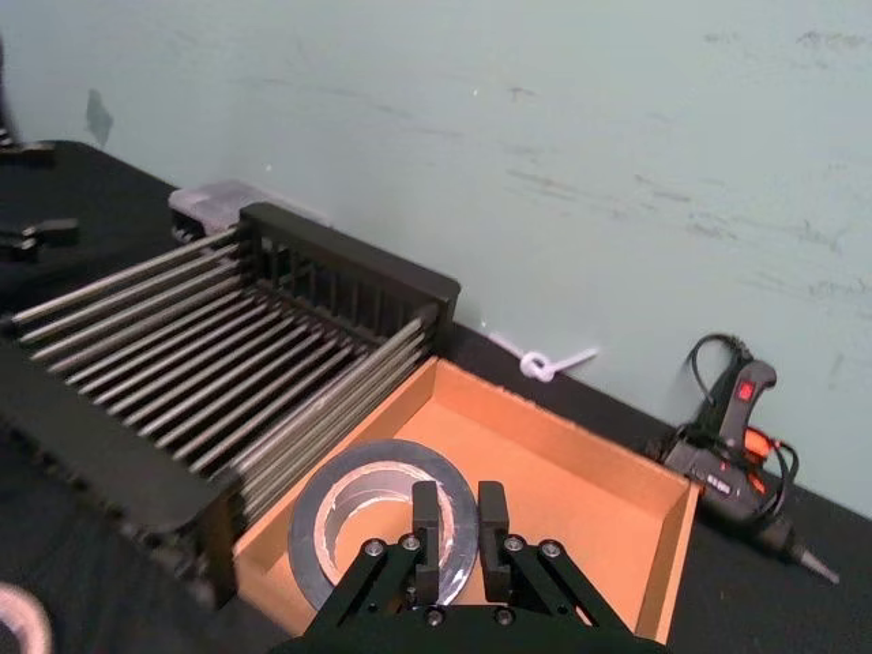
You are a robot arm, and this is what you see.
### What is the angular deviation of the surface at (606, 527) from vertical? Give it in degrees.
89

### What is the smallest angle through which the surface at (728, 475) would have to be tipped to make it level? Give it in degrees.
40

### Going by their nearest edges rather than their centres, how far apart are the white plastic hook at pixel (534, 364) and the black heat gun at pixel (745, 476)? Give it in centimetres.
7

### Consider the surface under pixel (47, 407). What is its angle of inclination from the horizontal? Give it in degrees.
2

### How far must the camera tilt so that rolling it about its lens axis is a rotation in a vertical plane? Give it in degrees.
35

